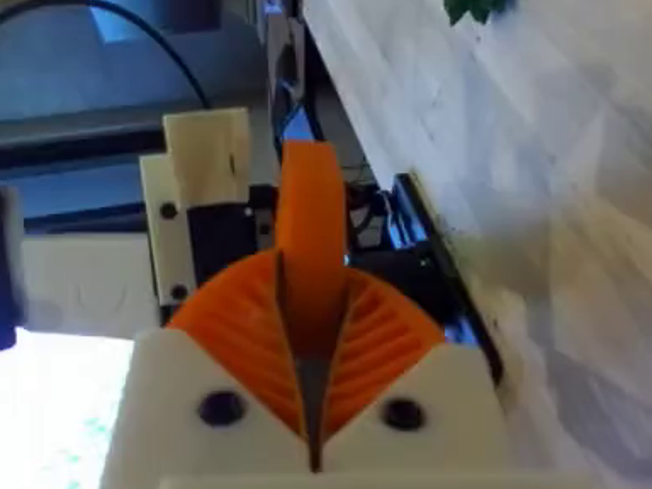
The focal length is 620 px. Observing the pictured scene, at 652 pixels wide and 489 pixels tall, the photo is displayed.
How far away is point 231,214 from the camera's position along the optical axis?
298 mm

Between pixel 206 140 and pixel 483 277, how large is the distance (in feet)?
0.74

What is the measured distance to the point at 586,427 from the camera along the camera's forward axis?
1.032 feet

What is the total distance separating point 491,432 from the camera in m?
0.14

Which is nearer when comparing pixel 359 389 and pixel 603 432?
pixel 359 389

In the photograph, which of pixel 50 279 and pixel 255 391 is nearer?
pixel 255 391

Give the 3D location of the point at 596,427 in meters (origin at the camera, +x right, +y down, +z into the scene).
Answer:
(0.131, 0.088, 0.306)

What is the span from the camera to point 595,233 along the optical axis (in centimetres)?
28.3

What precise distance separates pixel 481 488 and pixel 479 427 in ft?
0.10

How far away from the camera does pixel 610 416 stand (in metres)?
0.29

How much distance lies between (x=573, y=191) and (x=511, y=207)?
0.06m

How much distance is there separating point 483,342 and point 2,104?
3.14m

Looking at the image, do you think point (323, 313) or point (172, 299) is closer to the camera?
point (323, 313)

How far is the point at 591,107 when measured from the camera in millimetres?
271

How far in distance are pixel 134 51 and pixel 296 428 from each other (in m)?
2.97

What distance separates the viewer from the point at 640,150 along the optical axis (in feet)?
0.81

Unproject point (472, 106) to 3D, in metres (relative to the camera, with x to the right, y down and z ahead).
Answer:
(0.090, -0.086, 0.387)

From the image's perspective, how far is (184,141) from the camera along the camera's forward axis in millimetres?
258

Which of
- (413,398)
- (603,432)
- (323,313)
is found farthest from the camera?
(603,432)

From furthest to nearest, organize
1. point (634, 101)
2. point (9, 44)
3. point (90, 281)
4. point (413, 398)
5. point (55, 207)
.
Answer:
point (55, 207) → point (9, 44) → point (90, 281) → point (634, 101) → point (413, 398)

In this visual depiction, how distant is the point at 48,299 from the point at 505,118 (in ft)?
0.89

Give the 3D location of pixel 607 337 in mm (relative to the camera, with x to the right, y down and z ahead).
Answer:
(127, 42, 286)

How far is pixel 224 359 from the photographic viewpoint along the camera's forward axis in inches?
6.25
